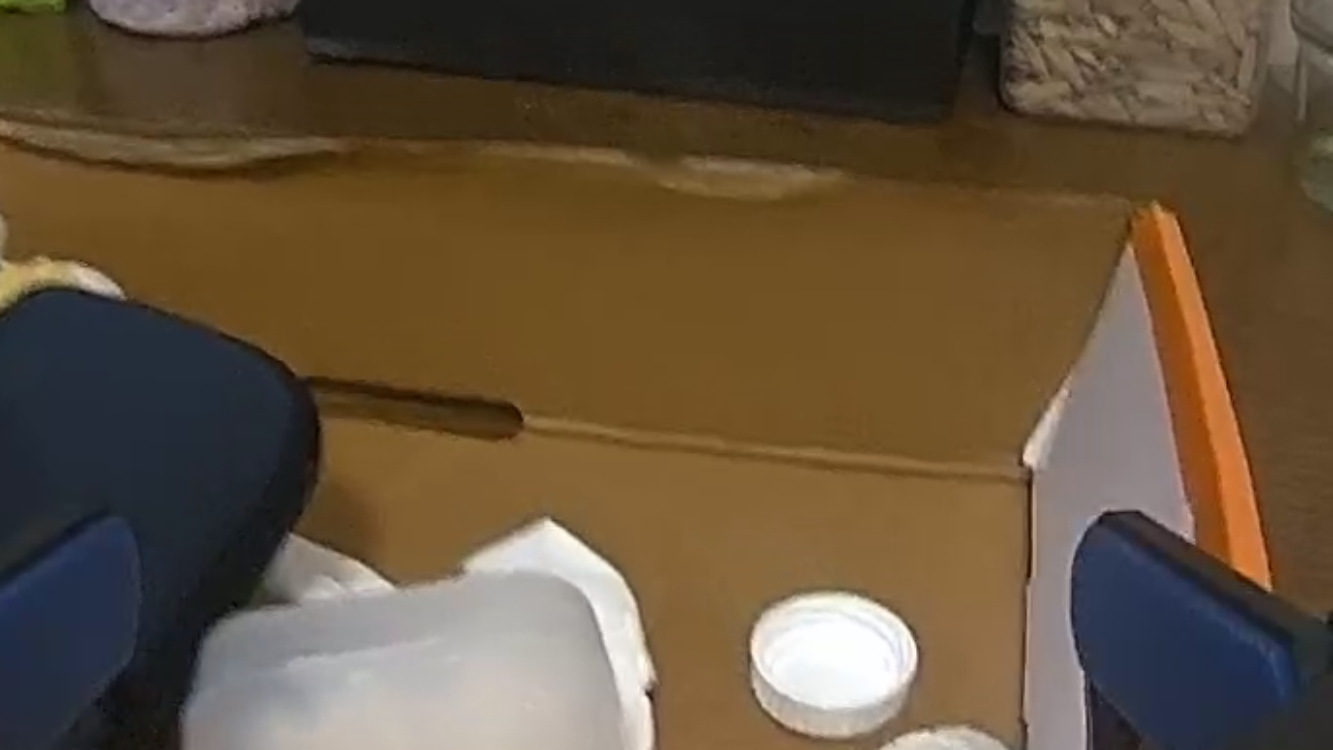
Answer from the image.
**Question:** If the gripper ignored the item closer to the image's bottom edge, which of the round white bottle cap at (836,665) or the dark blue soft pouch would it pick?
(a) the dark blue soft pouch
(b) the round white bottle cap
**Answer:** (a) the dark blue soft pouch

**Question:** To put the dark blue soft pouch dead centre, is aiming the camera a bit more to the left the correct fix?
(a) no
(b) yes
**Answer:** (b) yes

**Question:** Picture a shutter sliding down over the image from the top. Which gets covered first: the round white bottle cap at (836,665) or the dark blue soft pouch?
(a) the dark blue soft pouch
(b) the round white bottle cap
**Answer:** (a) the dark blue soft pouch

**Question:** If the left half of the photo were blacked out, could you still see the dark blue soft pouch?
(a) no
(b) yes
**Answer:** (a) no

